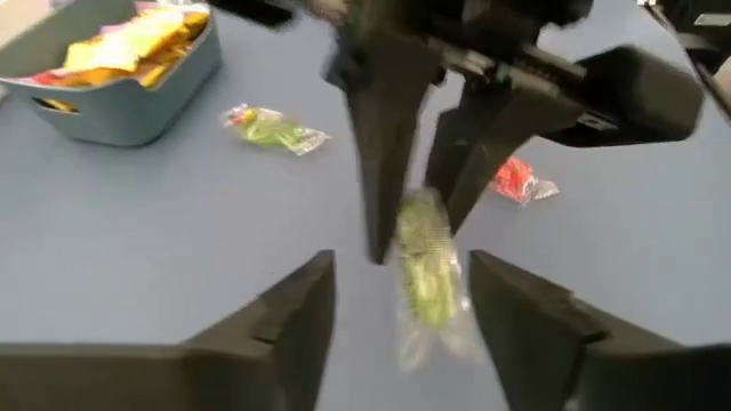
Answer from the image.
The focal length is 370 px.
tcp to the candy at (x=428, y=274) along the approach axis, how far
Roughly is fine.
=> 1 centimeter
